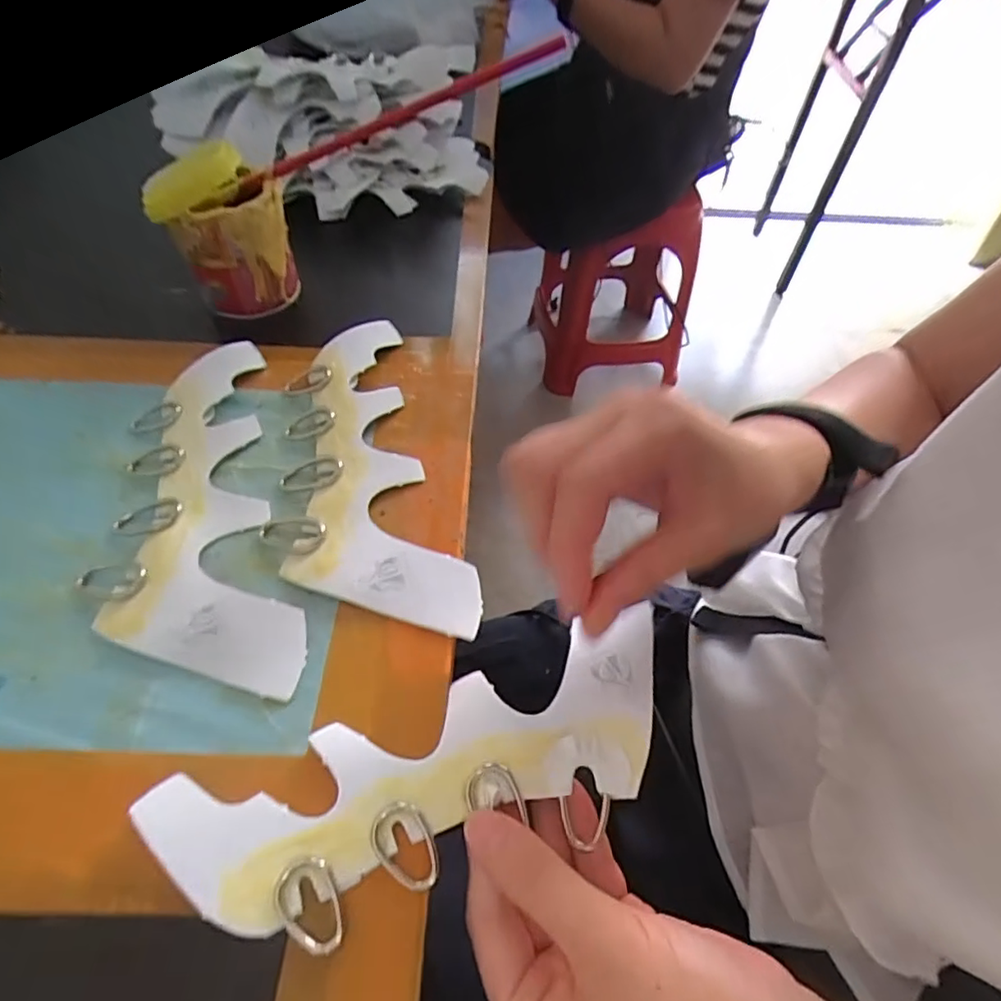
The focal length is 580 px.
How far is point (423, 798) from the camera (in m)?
0.219
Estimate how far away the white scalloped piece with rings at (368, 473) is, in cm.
30.7
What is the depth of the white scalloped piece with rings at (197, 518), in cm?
29.0
